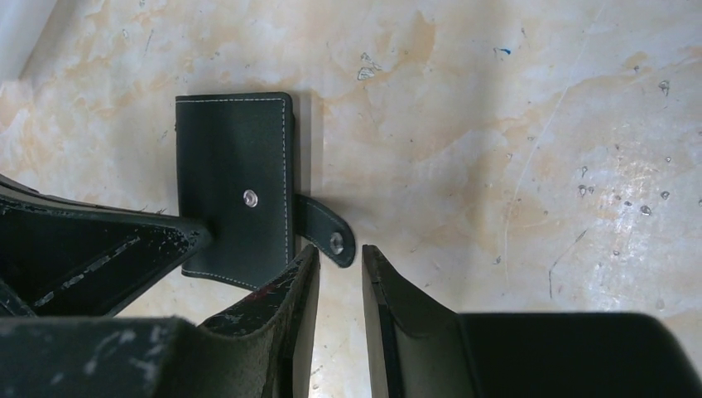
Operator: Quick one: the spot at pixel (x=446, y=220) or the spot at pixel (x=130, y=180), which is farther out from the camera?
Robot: The spot at pixel (x=130, y=180)
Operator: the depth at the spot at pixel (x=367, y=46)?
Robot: ~16.1 cm
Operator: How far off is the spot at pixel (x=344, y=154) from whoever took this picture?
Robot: ~17.4 cm
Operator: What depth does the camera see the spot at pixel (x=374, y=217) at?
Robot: ~17.3 cm
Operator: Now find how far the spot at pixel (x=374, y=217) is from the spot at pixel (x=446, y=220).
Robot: ~3.4 cm
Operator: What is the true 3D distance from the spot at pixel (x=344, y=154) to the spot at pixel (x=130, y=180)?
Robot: ~16.4 cm
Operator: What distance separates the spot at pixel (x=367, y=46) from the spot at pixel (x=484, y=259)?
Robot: ~10.8 cm
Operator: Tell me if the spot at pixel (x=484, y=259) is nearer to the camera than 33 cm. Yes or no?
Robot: Yes
